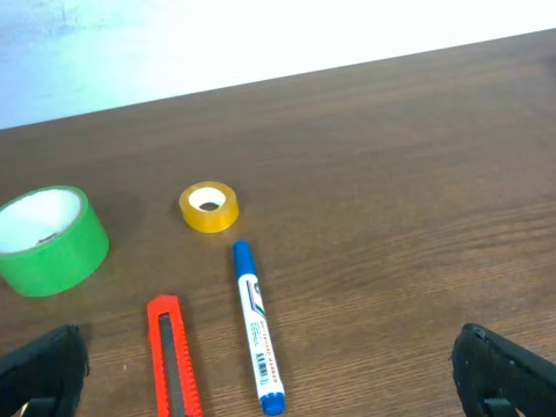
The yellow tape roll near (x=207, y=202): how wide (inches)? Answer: ~2.2 inches.
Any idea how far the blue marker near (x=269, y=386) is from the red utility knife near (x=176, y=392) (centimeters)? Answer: ~6.0 centimeters.
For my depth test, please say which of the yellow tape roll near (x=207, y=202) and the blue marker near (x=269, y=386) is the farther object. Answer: The yellow tape roll.
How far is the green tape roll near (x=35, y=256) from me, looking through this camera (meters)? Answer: ~0.283 meters.
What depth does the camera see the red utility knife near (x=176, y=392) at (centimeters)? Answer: ~23.3 centimeters.
